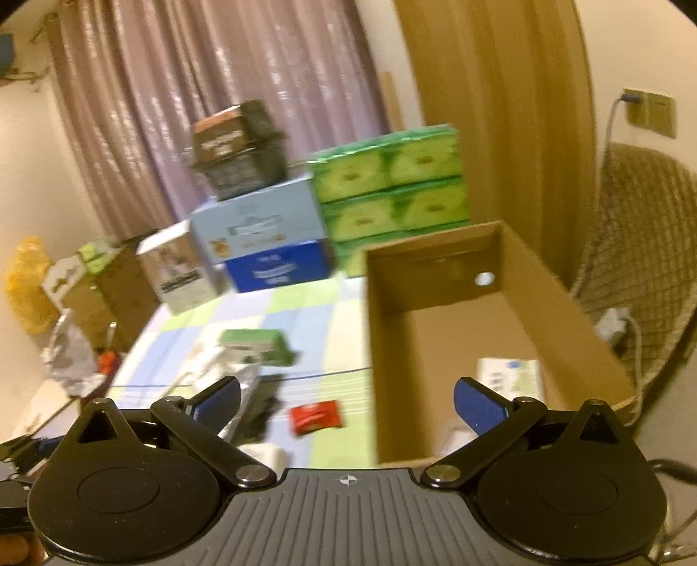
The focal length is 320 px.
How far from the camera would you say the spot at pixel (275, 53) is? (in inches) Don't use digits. Forty-seven inches
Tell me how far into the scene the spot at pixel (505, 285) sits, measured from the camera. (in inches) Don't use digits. Nineteen inches
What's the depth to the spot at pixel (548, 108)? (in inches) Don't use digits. Twenty-four inches
